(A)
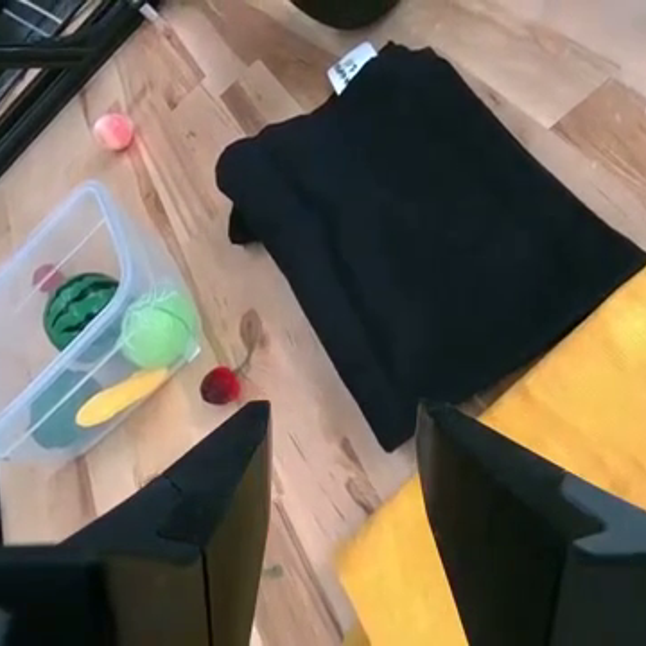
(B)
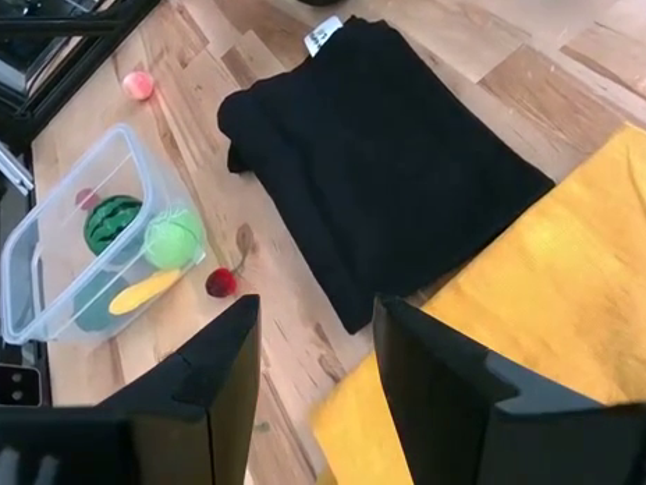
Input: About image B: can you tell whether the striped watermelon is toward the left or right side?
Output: left
